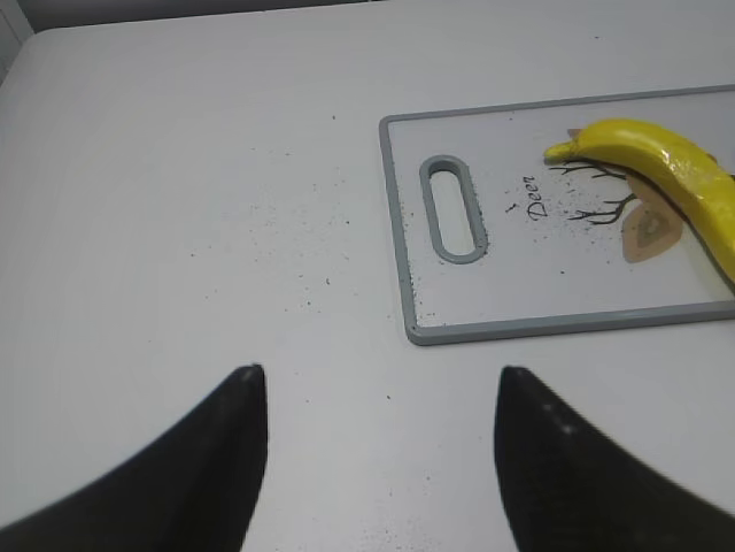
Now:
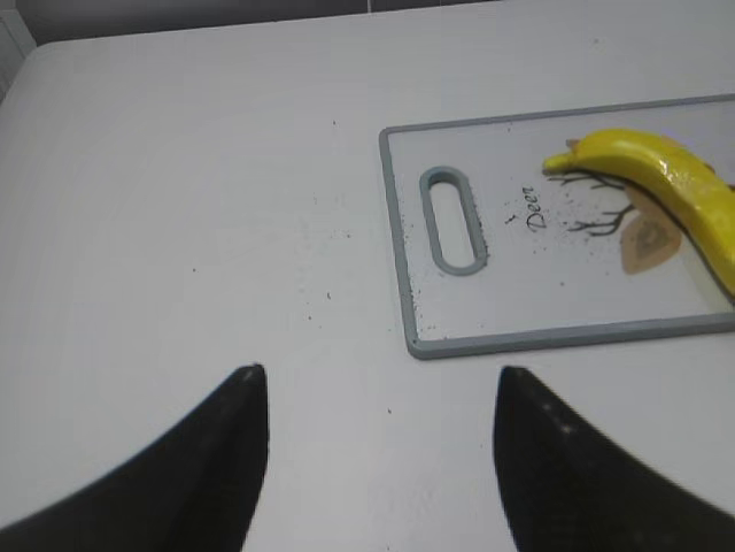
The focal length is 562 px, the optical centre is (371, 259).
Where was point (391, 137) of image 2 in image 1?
[391, 125]
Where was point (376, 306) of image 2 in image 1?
[375, 293]
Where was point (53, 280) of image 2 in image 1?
[49, 265]
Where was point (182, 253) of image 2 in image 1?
[179, 240]
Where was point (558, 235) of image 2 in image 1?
[559, 223]
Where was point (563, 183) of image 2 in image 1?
[564, 172]
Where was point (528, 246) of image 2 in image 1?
[529, 235]
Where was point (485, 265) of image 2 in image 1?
[485, 253]
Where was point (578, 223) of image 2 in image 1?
[579, 212]
